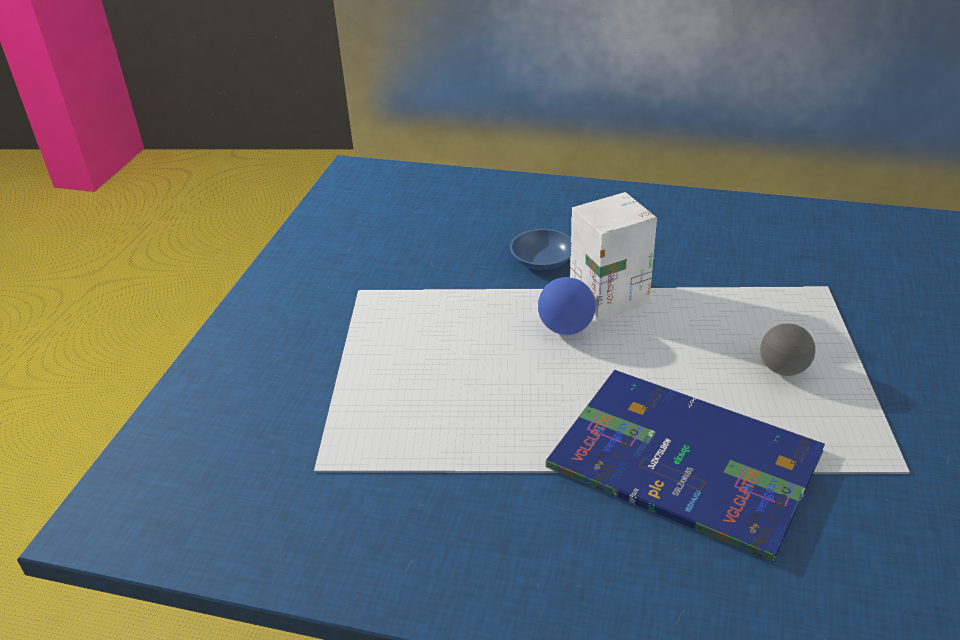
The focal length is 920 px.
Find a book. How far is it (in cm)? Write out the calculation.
Pixel: (690, 462)
Endpoints: (582, 412), (799, 503)
Size in the image = √((799 - 582)² + (503 - 412)²) = 235 px
Real size ≈ 22.6 cm
Distance from the camera = focal length · real size / size in the image = 920 · 22.6 / 235 = 88.5 cm
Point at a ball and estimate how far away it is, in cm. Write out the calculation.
Pixel: (787, 349)
Endpoints: (769, 330), (806, 368)
Size in the image = √((806 - 769)² + (368 - 330)²) = 53 px
Real size ≈ 5.5 cm
Distance from the camera = focal length · real size / size in the image = 920 · 5.5 / 53 = 95.5 cm
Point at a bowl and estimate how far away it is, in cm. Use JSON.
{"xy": [541, 248], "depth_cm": 121.9}
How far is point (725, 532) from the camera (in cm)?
82.8
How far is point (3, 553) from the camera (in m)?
2.05
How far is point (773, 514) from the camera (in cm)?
84.2
